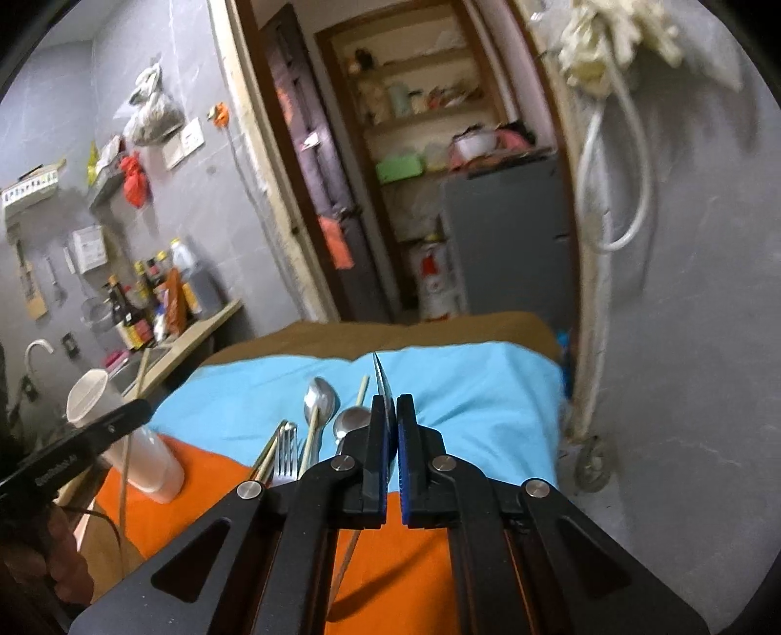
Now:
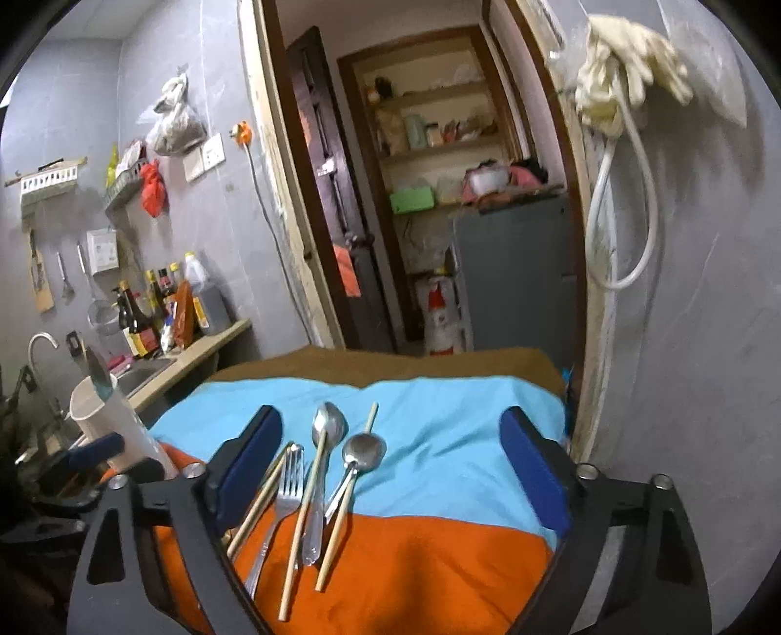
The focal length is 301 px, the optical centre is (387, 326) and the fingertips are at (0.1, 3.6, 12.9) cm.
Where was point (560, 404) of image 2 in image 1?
[556, 368]
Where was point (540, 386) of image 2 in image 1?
[534, 350]
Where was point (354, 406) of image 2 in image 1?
[344, 379]
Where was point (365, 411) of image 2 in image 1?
[356, 384]
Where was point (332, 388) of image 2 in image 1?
[322, 363]
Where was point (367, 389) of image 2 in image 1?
[357, 361]
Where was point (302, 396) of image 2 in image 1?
[294, 373]
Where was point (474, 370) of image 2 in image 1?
[466, 336]
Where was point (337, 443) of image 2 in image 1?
[328, 419]
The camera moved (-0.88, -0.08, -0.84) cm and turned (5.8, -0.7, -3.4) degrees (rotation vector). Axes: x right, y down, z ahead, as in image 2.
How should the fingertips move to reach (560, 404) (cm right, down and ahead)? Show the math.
Same point in image 1: (556, 368)
Lens distortion: too large to triangulate
Depth by eye: about 25.1 cm
Right of the camera: about 16.8 cm
Down from the camera: about 7.6 cm
Offset = (right, down, depth) - fingertips = (16.8, 7.6, 25.1) - (0.1, 3.6, 12.9) = (16.7, 4.0, 12.2) cm
Between the fingers? no
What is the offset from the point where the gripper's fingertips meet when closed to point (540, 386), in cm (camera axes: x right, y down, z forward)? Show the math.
Same point in image 1: (534, 350)
Lens distortion: too large to triangulate
Depth by eye: about 26.6 cm
Right of the camera: about 15.1 cm
Down from the camera: about 5.9 cm
Offset = (right, down, depth) - fingertips = (15.1, 5.9, 26.6) - (0.1, 3.6, 12.9) = (15.0, 2.3, 13.7) cm
Between the fingers? no
